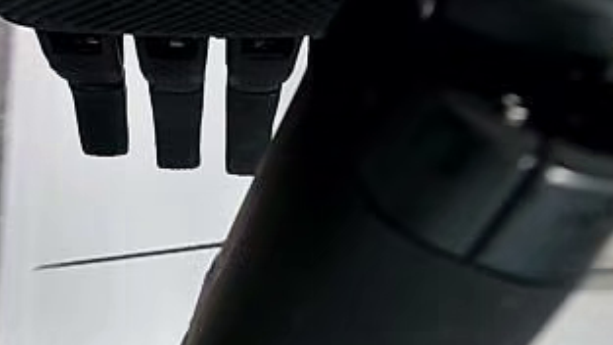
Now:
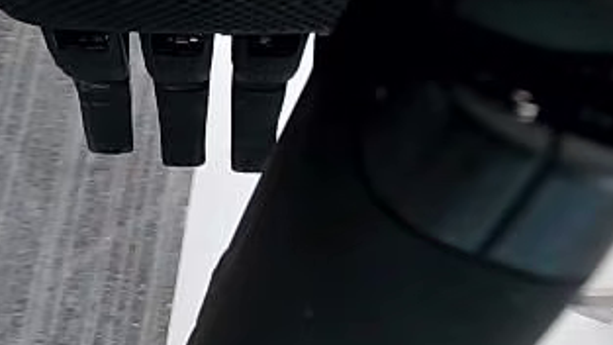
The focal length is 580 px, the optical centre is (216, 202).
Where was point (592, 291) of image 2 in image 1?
hidden
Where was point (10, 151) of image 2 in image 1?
out of view
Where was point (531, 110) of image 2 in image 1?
on the gripper
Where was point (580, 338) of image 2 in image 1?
hidden
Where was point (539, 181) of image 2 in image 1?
on the gripper
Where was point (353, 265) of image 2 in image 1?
on the gripper
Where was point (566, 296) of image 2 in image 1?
on the gripper
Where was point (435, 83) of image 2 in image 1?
on the gripper
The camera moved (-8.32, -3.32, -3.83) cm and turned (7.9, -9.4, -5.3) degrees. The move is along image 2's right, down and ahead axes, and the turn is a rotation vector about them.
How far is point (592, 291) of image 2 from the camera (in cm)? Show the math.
Match in image 1: hidden, so can't triangulate
Depth ≈ 29.0 cm
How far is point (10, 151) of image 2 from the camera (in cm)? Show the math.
Match in image 1: out of view, so can't triangulate
Depth ≈ 64.3 cm
